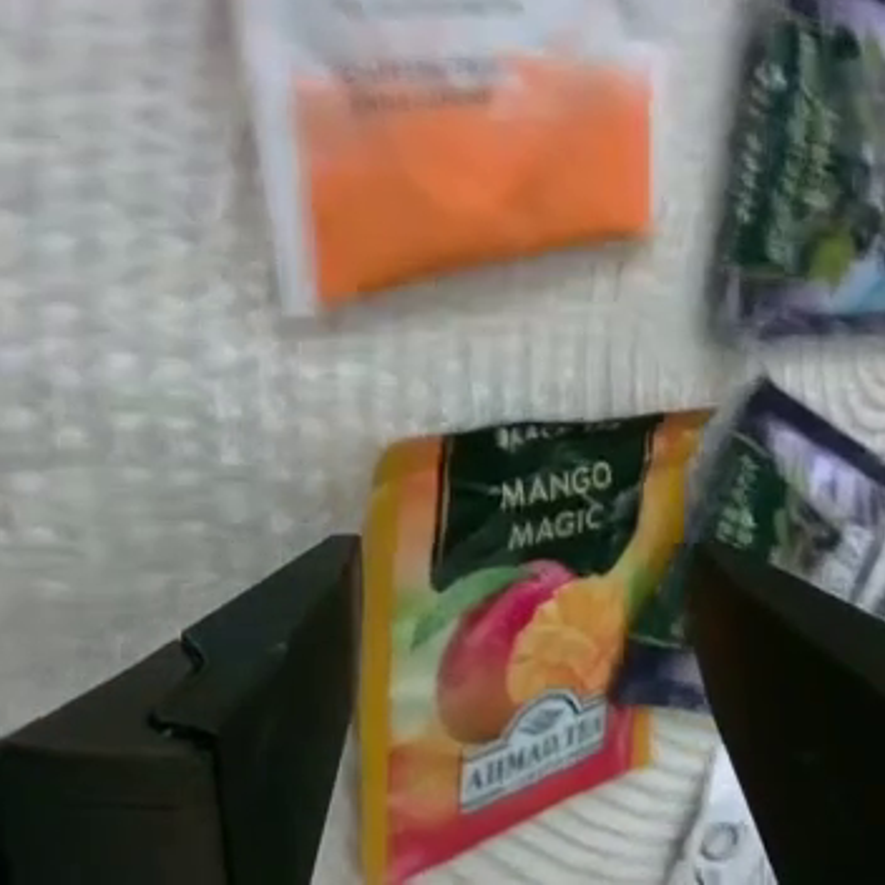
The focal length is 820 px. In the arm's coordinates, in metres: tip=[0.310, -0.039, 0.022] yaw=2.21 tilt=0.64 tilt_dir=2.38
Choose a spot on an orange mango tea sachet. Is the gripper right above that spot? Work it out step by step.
Orange mango tea sachet: pixel (514, 639)
Going straight down, the gripper lands at: (461, 540)
Error right in the picture ≈ 0.012 m
Error up in the picture ≈ -0.021 m
Picture right, in the arm's axes = (cos(yaw), sin(yaw)) = (cos(2.21), sin(2.21)) = (-0.597, 0.803)
Picture up, in the arm's axes = (-sin(yaw), cos(yaw)) = (-0.803, -0.597)
Move = error right · picture right + error up · picture up = 0.012 · (-0.597, 0.803) + (-0.021) · (-0.803, -0.597) = (0.010, 0.022) m
Goal = tip + move = (0.310, -0.039) + (0.010, 0.022) = (0.320, -0.017) m
Length of the move = √(0.010² + 0.022²) = 0.024 m
Lined up (within 0.02 m)? 0.024 ≥ 0.02, so no
